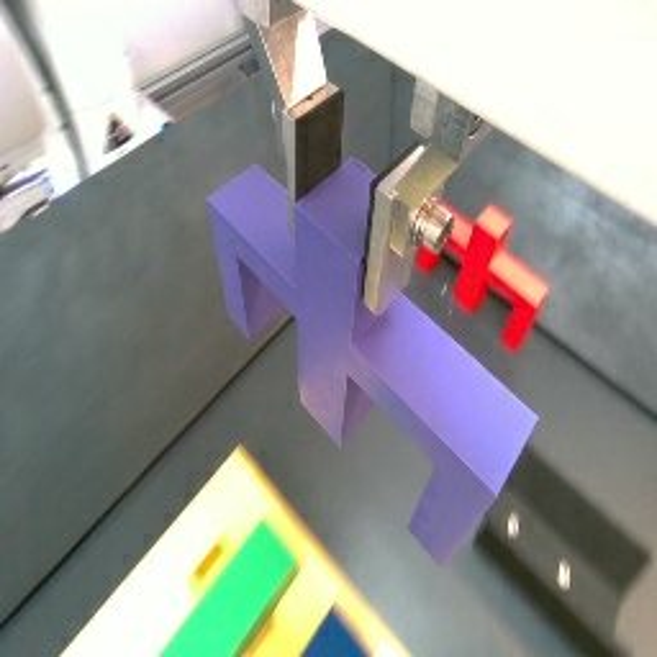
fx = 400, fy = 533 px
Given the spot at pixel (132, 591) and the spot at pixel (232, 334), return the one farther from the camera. spot at pixel (232, 334)
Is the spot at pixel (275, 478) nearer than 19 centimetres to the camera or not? no
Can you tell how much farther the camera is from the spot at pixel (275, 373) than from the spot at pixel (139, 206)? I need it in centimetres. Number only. 7.2
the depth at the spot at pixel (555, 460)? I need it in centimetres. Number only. 42.5
